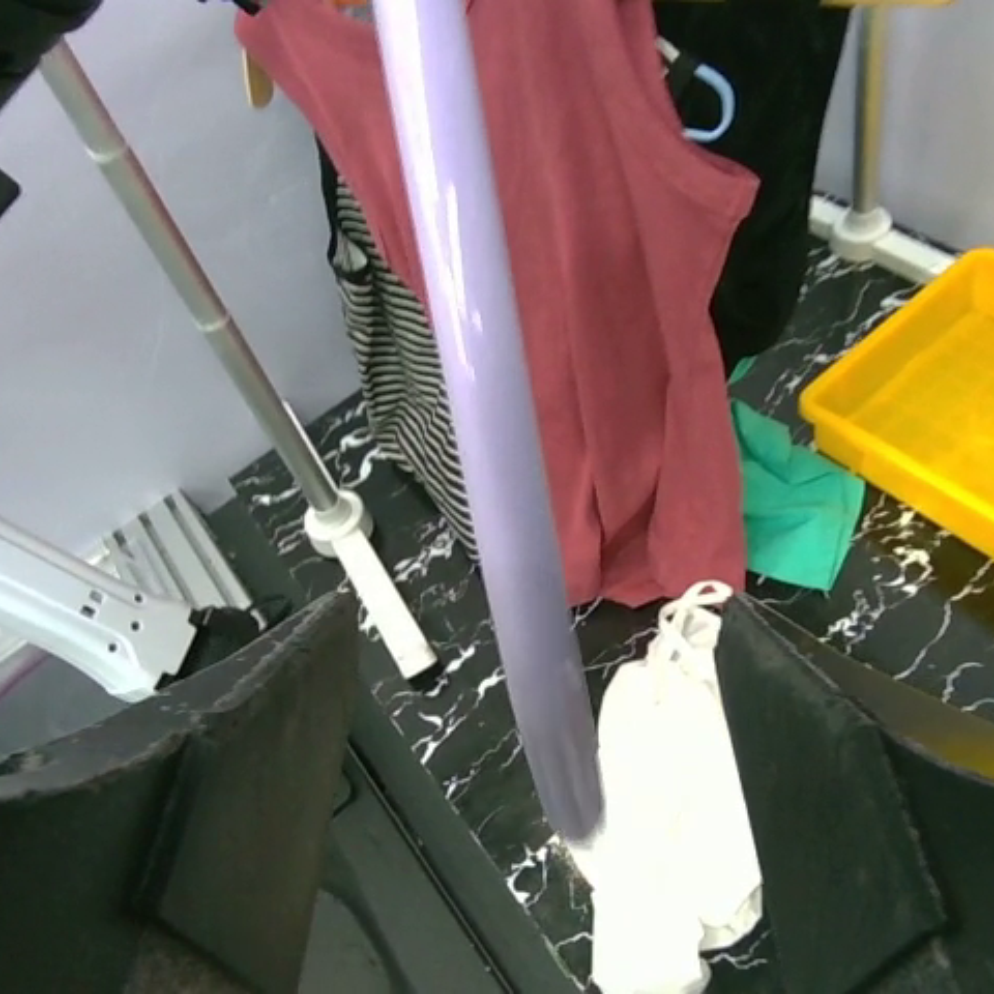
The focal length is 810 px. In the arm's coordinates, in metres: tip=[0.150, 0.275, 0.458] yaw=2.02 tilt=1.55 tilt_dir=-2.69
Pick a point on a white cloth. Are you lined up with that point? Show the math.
White cloth: at (667, 864)
Where the gripper would land if lowered vertically: (530, 611)
Offset right in the picture ≈ -0.013 m (measured in the arm's xy plane; from this camera angle, the point appears right of the landing spot)
Offset up in the picture ≈ 0.063 m (measured in the arm's xy plane; from this camera angle, the point appears below the landing spot)
Picture right, in the arm's axes = (cos(yaw), sin(yaw)) = (cos(2.02), sin(2.02)) = (-0.434, 0.901)
Picture up, in the arm's axes = (-sin(yaw), cos(yaw)) = (-0.901, -0.434)
Move = offset right × picture right + offset up × picture up = -0.013 × (-0.434, 0.901) + 0.063 × (-0.901, -0.434) = (-0.051, -0.039) m
Target = tip + move = (0.150, 0.275) + (-0.051, -0.039) = (0.099, 0.236) m
Length of the move = √((-0.051)² + (-0.039)²) = 0.064 m
Lined up (within 0.02 m)? 0.064 ≥ 0.02, so no
